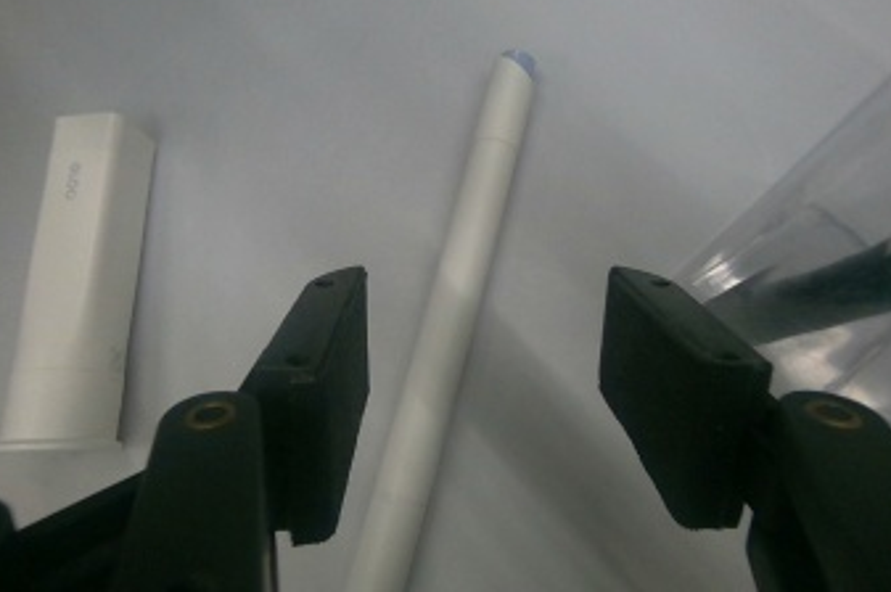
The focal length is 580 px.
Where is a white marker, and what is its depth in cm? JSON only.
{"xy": [400, 500], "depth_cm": 12.9}
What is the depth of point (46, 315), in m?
0.139
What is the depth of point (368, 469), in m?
0.142
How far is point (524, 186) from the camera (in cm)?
15.7
